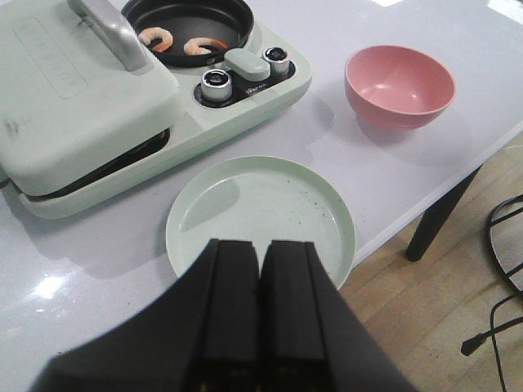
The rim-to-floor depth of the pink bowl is 0.056 m.
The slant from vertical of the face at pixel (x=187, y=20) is 89 deg.
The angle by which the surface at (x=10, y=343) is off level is 0 deg.
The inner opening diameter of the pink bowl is 0.127 m.
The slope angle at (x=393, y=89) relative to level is 29 deg.
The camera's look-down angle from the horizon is 54 deg.
